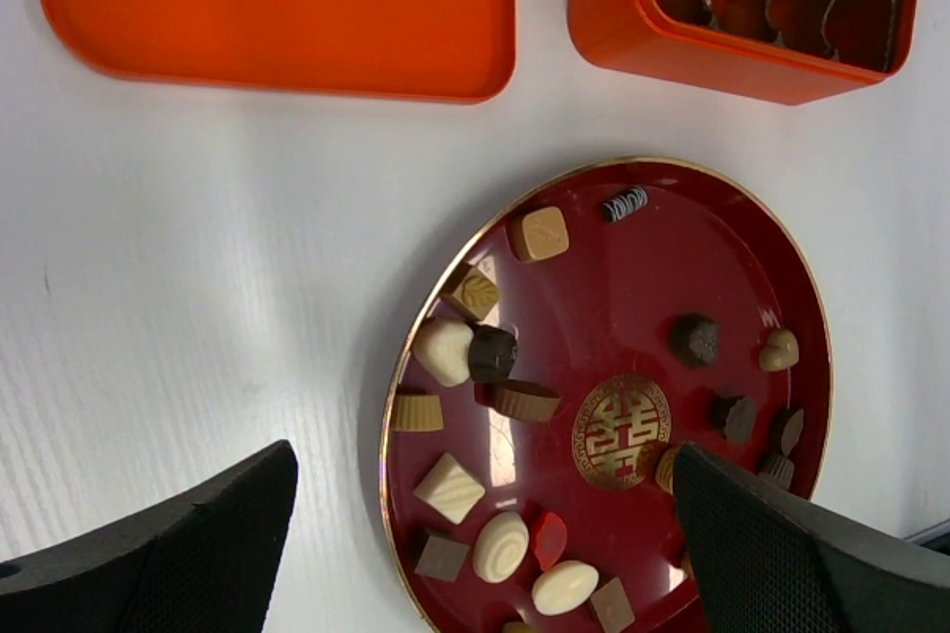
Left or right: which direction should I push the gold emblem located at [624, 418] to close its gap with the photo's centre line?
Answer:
left
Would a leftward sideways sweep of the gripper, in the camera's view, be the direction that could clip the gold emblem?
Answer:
no
